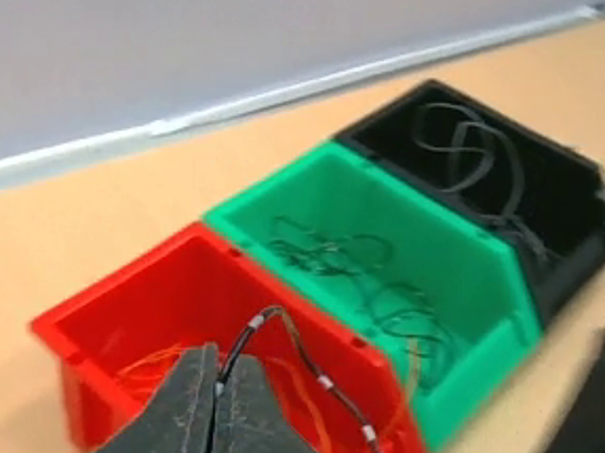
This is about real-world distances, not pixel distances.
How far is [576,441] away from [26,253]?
0.41 metres

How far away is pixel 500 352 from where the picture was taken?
0.48m

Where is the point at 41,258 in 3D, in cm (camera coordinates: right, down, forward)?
(-17.4, 2.1, 53.8)

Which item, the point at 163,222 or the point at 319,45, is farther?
the point at 319,45

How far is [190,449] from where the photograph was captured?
0.313 feet

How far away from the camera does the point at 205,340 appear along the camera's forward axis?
50.5 cm

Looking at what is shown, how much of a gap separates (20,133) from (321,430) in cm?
32.7

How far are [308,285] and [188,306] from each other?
8.8 centimetres

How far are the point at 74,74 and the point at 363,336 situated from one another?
1.055 ft

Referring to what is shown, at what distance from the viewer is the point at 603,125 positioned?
752 mm

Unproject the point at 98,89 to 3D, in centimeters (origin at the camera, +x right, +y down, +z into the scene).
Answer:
(-15.7, -10.4, 62.9)

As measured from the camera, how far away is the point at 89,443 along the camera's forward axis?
0.43m

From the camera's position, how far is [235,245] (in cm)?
45.9

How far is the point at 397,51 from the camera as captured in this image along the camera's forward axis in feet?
2.64

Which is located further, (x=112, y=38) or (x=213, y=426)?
(x=112, y=38)

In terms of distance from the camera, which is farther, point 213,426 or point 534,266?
point 534,266

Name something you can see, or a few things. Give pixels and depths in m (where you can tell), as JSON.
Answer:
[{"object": "black wire", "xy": [317, 371]}, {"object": "red bin", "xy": [104, 361]}, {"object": "green bin", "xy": [485, 357], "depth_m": 0.470}, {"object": "black bin", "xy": [584, 234], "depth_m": 0.579}]

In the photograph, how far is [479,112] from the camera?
0.60 meters
